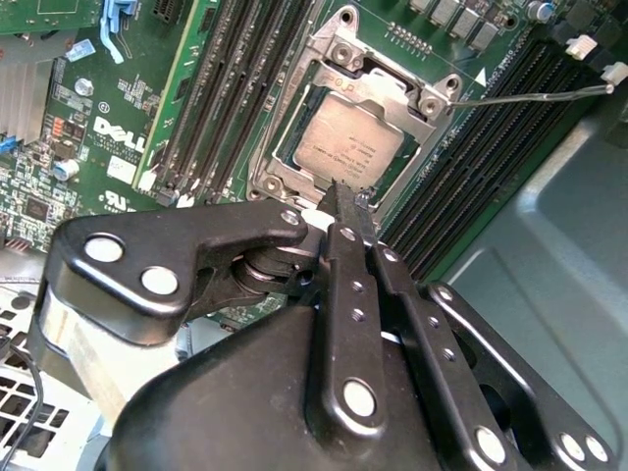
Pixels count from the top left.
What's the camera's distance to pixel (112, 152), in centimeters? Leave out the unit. 19.5
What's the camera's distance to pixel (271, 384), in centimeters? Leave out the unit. 6.6
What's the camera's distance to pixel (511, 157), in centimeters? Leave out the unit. 19.2
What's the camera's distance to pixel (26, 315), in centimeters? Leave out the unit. 25.9
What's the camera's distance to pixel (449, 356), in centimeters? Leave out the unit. 8.6
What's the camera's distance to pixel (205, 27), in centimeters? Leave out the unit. 15.4
